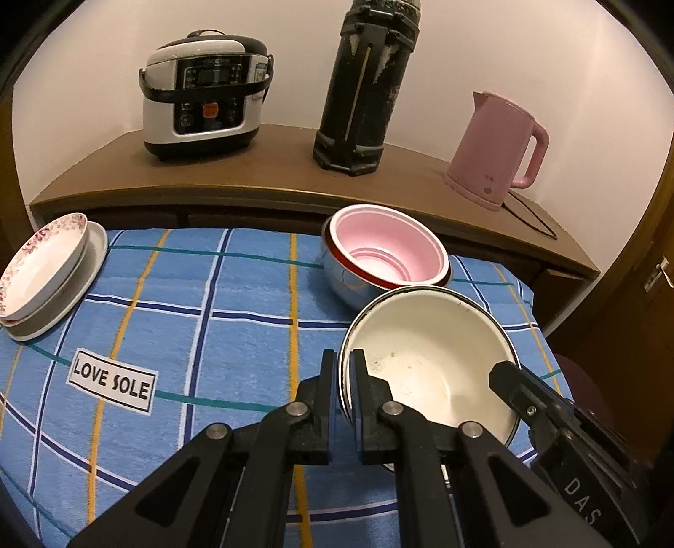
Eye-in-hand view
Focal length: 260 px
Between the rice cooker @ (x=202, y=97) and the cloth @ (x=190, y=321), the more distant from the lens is the rice cooker.
